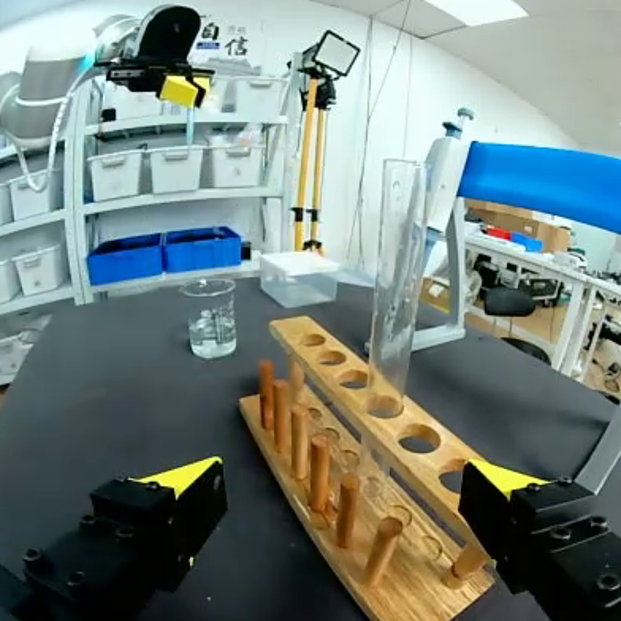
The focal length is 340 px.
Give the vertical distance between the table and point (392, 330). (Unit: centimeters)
It's 13.2 centimeters up.
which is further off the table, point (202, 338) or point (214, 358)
Point (202, 338) is higher.
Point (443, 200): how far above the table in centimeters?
Its height is 19.4 centimeters.
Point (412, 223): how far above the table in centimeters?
It's 18.3 centimeters up.
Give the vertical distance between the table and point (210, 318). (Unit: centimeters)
It's 5.1 centimeters up.
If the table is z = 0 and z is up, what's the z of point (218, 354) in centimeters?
Its height is 0.0 centimeters.
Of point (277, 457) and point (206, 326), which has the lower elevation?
Point (277, 457) is lower.
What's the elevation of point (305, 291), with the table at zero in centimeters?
It's 2.3 centimeters up.
